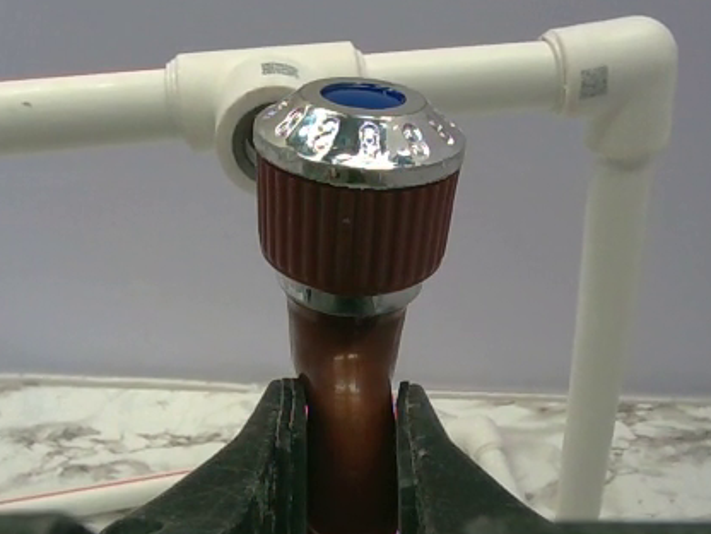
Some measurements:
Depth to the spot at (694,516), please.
51.6 centimetres
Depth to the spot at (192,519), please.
7.6 centimetres
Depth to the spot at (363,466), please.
12.3 centimetres
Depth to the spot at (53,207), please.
66.3 centimetres
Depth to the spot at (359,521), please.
12.2 centimetres
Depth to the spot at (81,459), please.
63.2 centimetres
